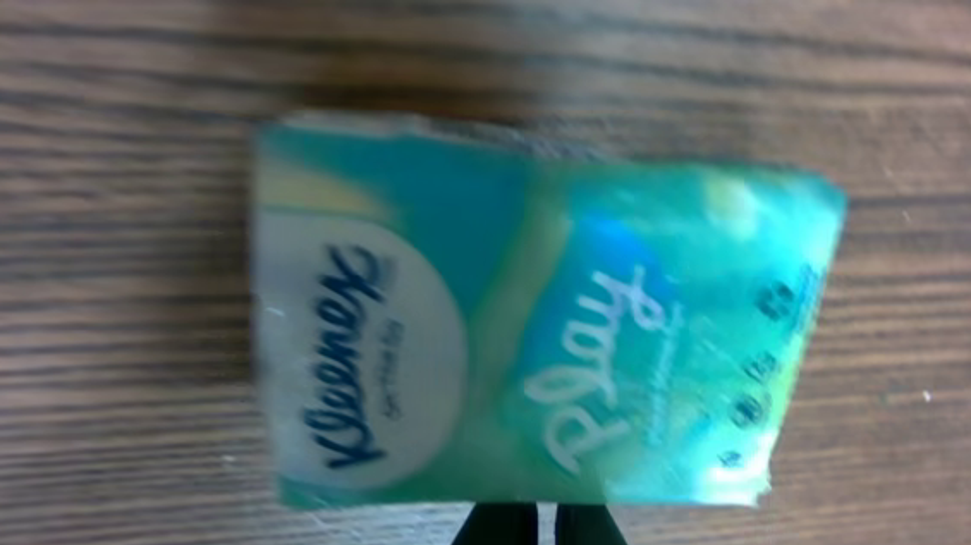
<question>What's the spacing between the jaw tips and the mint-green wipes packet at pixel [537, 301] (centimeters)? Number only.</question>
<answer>4</answer>
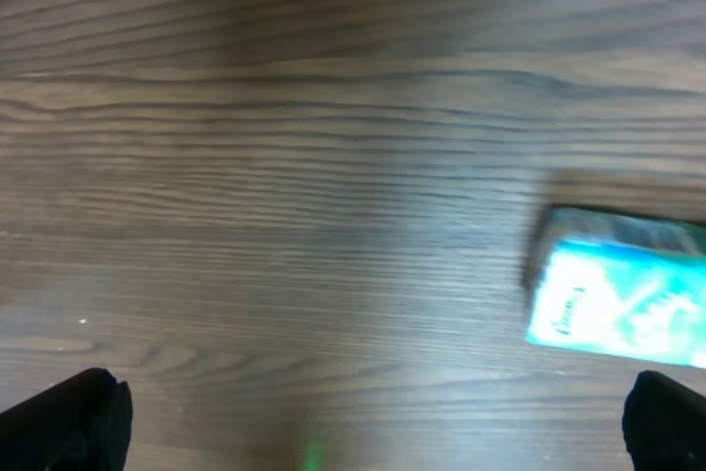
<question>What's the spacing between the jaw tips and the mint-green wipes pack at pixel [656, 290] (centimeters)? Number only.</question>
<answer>13</answer>
